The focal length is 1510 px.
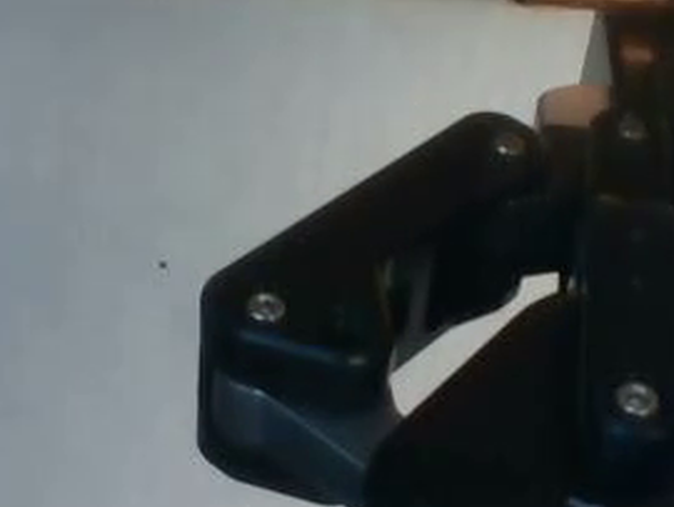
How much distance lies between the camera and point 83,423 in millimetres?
476

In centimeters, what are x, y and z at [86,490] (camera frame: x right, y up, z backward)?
(-8.0, -7.6, -48.7)

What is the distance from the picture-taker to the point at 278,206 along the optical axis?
1.453 feet

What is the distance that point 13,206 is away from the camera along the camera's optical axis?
17.52 inches

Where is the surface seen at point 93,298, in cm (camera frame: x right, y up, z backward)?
(-7.3, -1.3, -45.7)

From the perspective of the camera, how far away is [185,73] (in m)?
0.427

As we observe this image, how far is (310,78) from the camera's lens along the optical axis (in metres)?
0.426

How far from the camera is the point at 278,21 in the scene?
0.419 metres

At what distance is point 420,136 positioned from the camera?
432 mm

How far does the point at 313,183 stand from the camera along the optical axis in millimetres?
439

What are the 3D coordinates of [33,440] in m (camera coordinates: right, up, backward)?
(-0.095, -0.059, -0.479)

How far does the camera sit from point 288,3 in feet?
1.366
